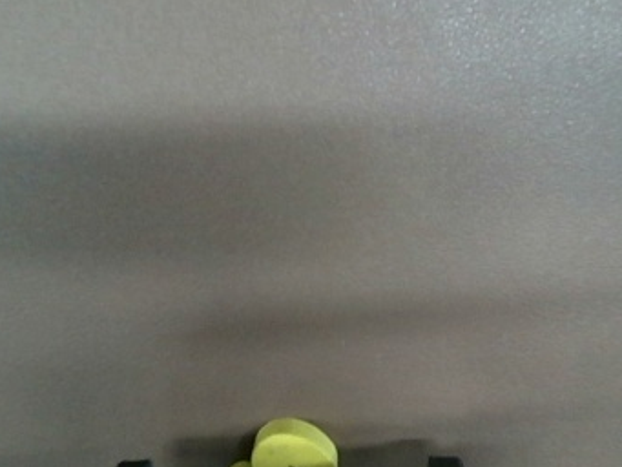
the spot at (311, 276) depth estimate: 152 mm
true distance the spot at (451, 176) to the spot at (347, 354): 45 mm
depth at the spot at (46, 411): 159 mm
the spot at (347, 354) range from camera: 155 mm
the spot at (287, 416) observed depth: 158 mm
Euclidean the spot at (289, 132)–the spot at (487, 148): 41 mm
